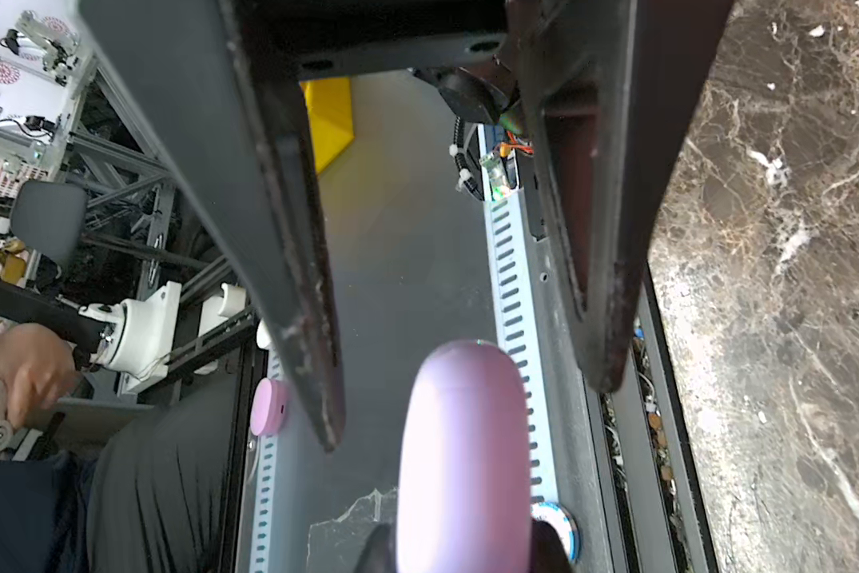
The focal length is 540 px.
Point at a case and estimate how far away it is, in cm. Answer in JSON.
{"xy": [463, 496], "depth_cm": 7.7}
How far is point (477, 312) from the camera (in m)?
0.455
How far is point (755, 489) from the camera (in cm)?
28.4
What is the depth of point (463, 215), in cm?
50.0
